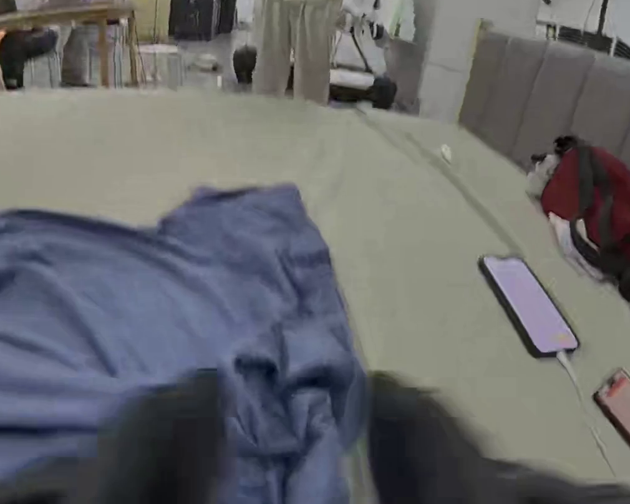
The camera sees the spot at pixel x=34, y=81 at a depth of 1.98 meters.
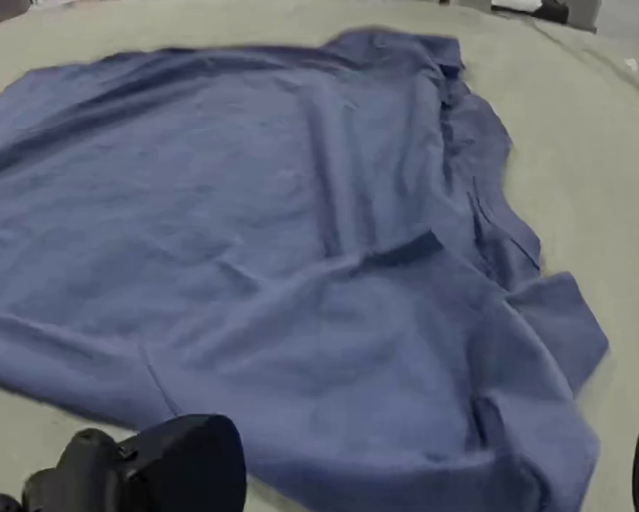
The camera sees the spot at pixel x=411, y=234 at a depth of 0.21 meters.
